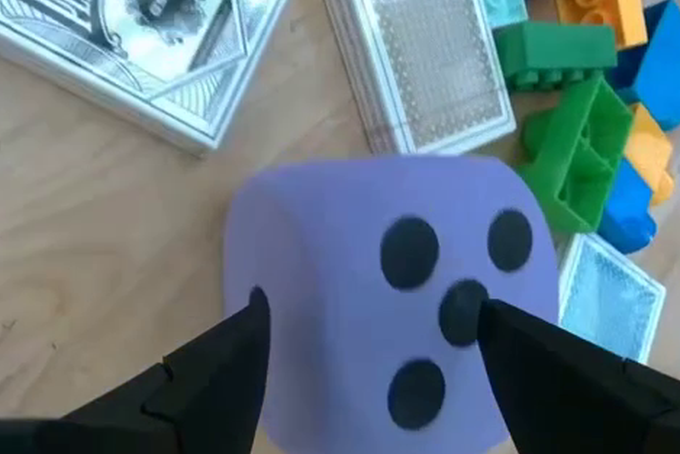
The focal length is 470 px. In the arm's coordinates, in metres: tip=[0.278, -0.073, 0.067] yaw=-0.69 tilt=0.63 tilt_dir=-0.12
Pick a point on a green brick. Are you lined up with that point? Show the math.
Green brick: pixel (551, 54)
Where the gripper would land if it went straight down: (372, 316)
Error right in the image ≈ 0.125 m
Error up in the image ≈ 0.095 m
Image right, in the arm's axes = (cos(yaw), sin(yaw)) = (cos(-0.69), sin(-0.69)) = (0.771, -0.637)
Image up, in the arm's axes = (-sin(yaw), cos(yaw)) = (0.637, 0.771)
Move = error right * image right + error up * image up = 0.125 * (0.771, -0.637) + 0.095 * (0.637, 0.771) = (0.157, -0.006) m
Target = tip + move = (0.278, -0.073) + (0.157, -0.006) = (0.435, -0.079) m
Distance to move = sqrt(0.157^2 + (-0.006)^2) = 0.157 m
Lined up (within 0.02 m)? 0.157 >= 0.02, so no
